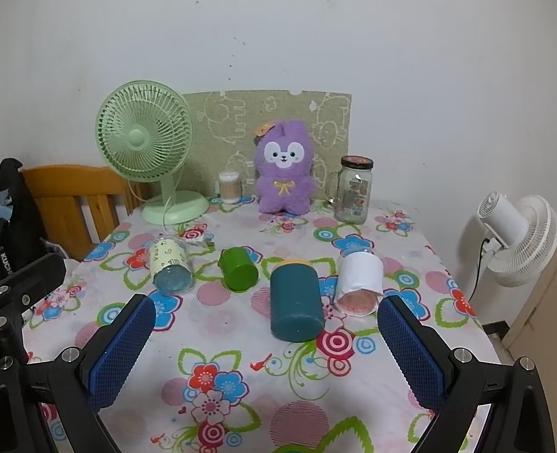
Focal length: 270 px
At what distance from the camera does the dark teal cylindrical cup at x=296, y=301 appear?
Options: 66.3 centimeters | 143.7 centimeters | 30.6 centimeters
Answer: 30.6 centimeters
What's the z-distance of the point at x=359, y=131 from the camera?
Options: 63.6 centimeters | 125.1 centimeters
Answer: 63.6 centimeters
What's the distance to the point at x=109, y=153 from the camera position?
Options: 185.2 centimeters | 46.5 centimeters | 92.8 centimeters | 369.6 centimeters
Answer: 46.5 centimeters
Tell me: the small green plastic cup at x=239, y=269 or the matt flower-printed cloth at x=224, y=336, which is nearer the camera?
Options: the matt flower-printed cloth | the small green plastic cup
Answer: the matt flower-printed cloth
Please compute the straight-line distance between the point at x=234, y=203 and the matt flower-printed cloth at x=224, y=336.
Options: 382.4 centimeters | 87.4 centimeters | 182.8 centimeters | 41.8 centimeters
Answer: 41.8 centimeters
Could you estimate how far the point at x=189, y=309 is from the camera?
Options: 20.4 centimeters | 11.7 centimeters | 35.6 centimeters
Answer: 35.6 centimeters
